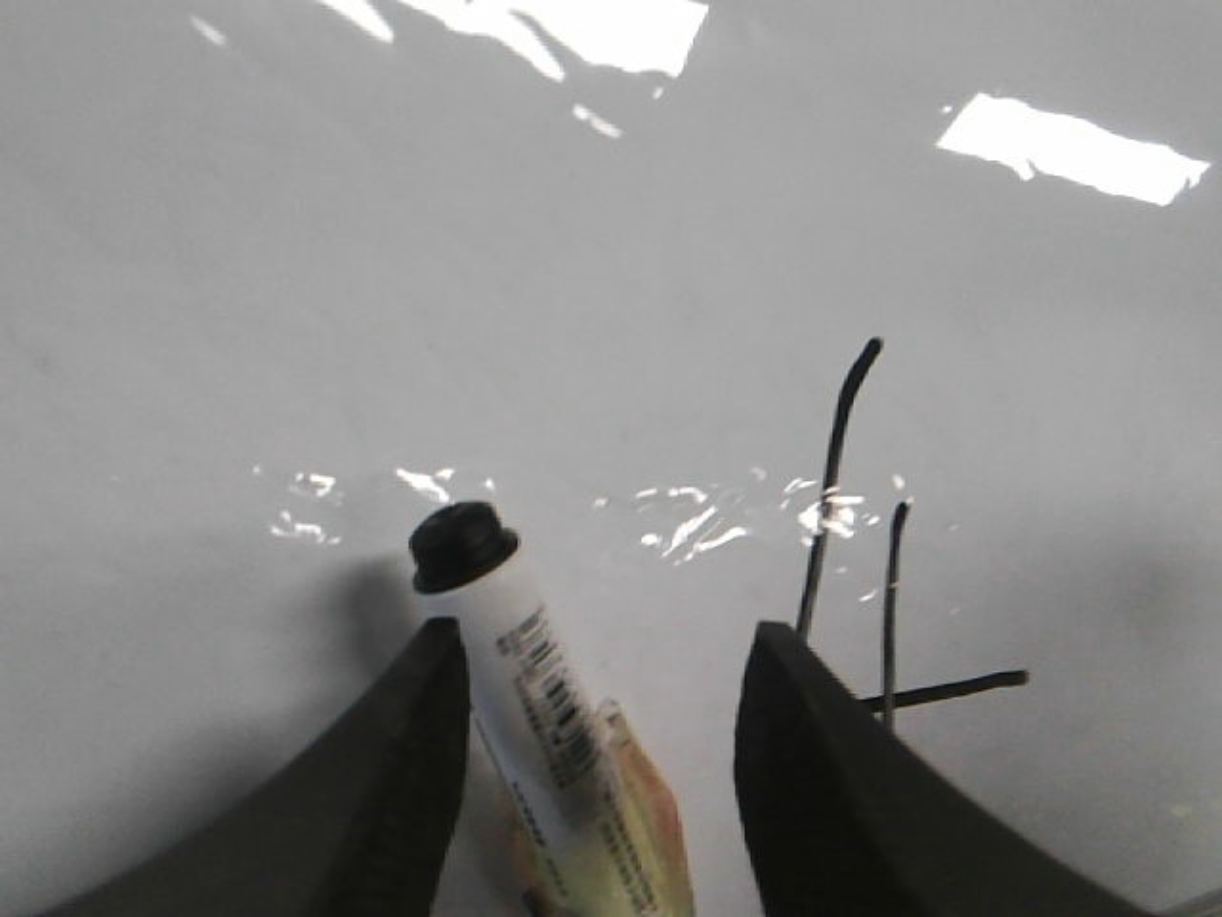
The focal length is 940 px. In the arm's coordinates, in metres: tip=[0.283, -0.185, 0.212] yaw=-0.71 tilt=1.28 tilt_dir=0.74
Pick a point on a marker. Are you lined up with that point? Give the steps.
Marker: pixel (506, 633)
Where the gripper would land if it went straight down: (539, 783)
Error right in the picture ~ -0.011 m
Error up in the picture ~ 0.013 m
Picture right, in the arm's axes = (cos(yaw), sin(yaw)) = (cos(-0.71), sin(-0.71)) = (0.758, -0.652)
Picture up, in the arm's axes = (-sin(yaw), cos(yaw)) = (0.652, 0.758)
Move = error right * picture right + error up * picture up = -0.011 * (0.758, -0.652) + 0.013 * (0.652, 0.758) = (0.000, 0.017) m
New position = tip + move = (0.283, -0.185) + (0.000, 0.017) = (0.283, -0.168) m
Distance to move = sqrt(0.000**2 + 0.017**2) = 0.017 m
Lined up (within 0.02 m)? 0.017 < 0.02, so yes
